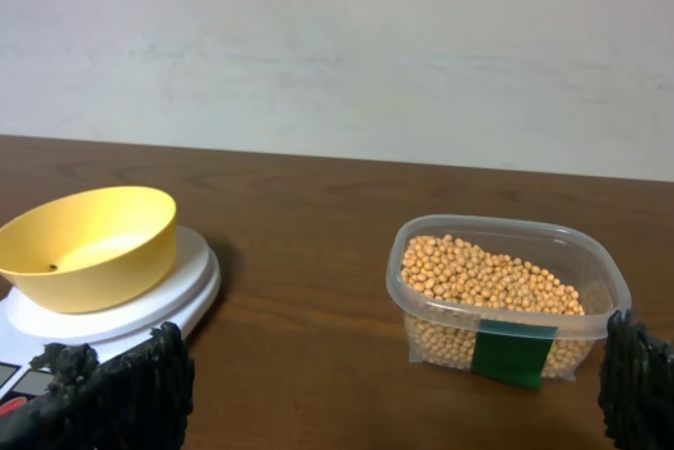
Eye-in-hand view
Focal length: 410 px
- If the photo were flipped vertically, which side would the white scale located at <23, 326> be on, right or left?
- left
- Would turning the camera left swing it toward or away from the pale-yellow bowl located at <82, 251>?
- toward
- If we cropped this photo down to only its right half, would the container located at <452, 329> still be in it?
- yes
- Suppose two copies of the container located at <452, 329> slid sideways at the same speed in opposite directions. Which way, left or right, is the one that exits the photo last going?
- left
